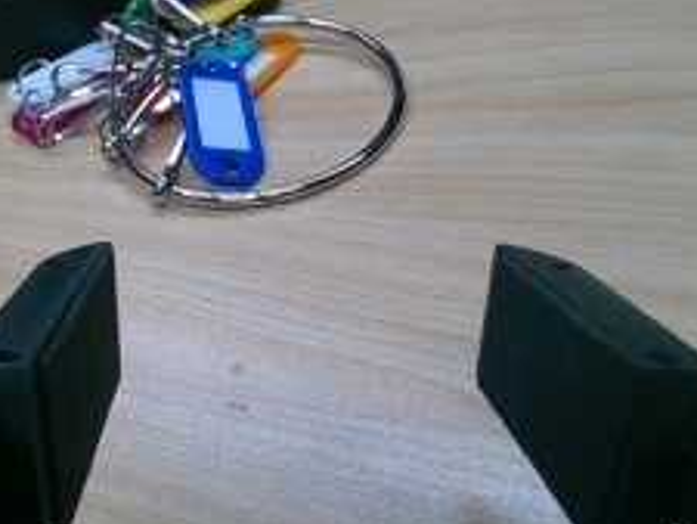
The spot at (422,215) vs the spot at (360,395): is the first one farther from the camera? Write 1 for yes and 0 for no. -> 1
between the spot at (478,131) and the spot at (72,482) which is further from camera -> The spot at (478,131).
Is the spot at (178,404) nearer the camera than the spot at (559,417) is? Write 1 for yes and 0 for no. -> 0
